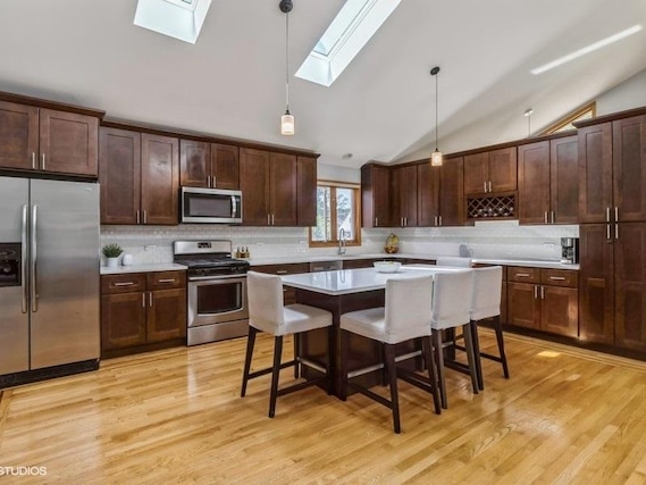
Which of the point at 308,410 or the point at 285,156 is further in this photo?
the point at 285,156

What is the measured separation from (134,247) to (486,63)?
183 inches

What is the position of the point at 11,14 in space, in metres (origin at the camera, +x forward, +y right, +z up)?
(2.81, -2.38, 1.74)

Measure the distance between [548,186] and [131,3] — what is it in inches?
190

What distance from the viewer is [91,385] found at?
3.08m

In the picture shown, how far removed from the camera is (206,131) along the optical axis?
185 inches

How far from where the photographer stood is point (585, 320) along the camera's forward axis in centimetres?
408

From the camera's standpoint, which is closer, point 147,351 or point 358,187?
point 147,351

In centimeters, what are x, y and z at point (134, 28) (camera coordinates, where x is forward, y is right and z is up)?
(317, -161, 183)

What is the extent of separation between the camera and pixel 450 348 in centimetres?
358

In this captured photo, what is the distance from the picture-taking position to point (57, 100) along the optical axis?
3.60m

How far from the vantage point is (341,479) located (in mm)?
1917

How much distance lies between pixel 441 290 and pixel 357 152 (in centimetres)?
382

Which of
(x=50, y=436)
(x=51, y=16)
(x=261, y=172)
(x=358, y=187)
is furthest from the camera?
(x=358, y=187)

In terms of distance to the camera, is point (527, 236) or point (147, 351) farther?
point (527, 236)

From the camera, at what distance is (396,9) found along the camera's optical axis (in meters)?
3.59

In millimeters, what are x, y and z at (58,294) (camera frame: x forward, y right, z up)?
(3224, -2316, -457)

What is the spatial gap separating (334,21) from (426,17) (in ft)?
2.99

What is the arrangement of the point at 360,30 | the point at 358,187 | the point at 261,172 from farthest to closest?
the point at 358,187, the point at 261,172, the point at 360,30

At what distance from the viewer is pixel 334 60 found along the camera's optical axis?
4294 mm

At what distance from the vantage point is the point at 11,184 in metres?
2.99

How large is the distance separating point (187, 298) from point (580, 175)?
446 centimetres

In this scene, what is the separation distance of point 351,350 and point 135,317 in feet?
7.59
